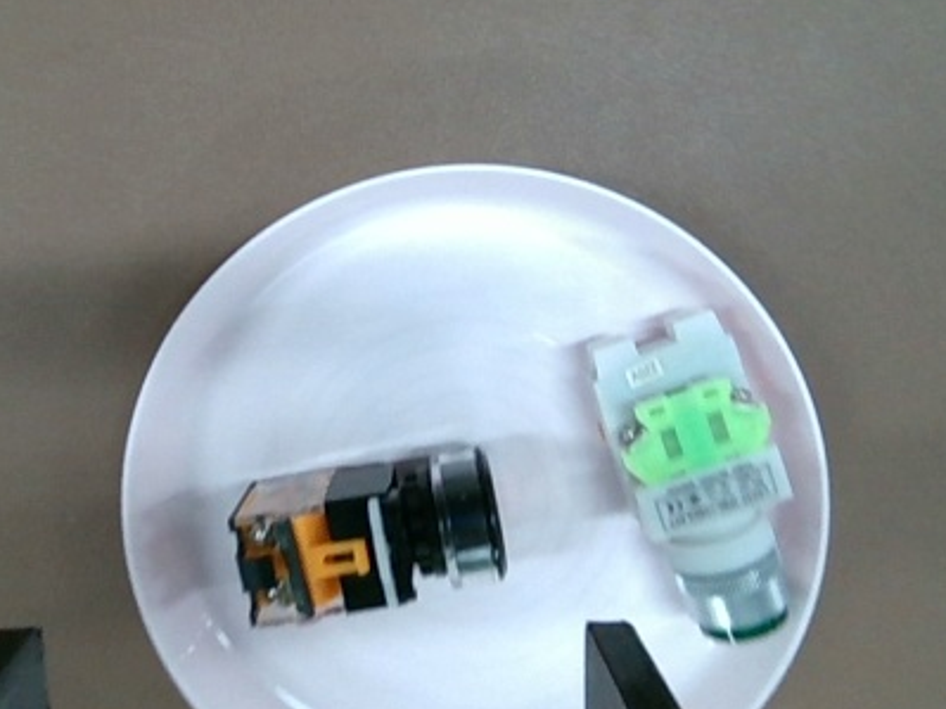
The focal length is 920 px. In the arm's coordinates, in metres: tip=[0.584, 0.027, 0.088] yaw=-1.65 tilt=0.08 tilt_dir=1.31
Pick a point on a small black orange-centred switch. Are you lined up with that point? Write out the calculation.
Small black orange-centred switch: at (366, 539)
Where the gripper would land: (347, 526)
Error right in the picture ≈ 0.004 m
Error up in the picture ≈ -0.003 m
Picture right, in the arm's axes = (cos(yaw), sin(yaw)) = (cos(-1.65), sin(-1.65)) = (-0.079, -0.997)
Picture up, in the arm's axes = (-sin(yaw), cos(yaw)) = (0.997, -0.079)
Move = error right × picture right + error up × picture up = 0.004 × (-0.079, -0.997) + (-0.003) × (0.997, -0.079) = (-0.003, -0.004) m
Target = tip + move = (0.584, 0.027) + (-0.003, -0.004) = (0.581, 0.023) m
Length of the move = √((-0.003)² + (-0.004)²) = 0.005 m
Lined up (within 0.02 m)? 0.005 < 0.02, so yes
